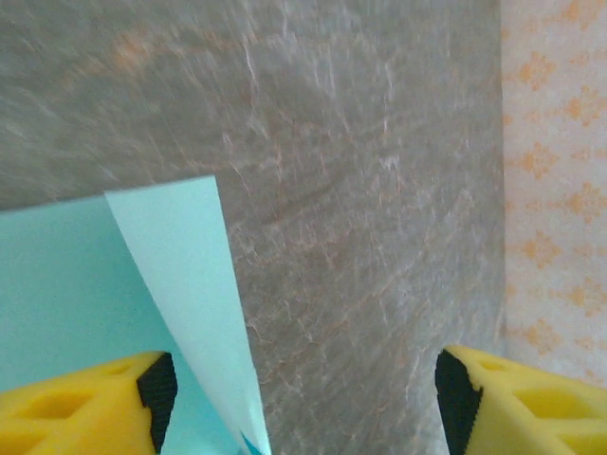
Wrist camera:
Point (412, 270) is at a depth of 12.7 inches.
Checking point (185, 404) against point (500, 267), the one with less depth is point (185, 404).
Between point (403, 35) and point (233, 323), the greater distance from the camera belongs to point (403, 35).
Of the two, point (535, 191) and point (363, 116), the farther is point (535, 191).
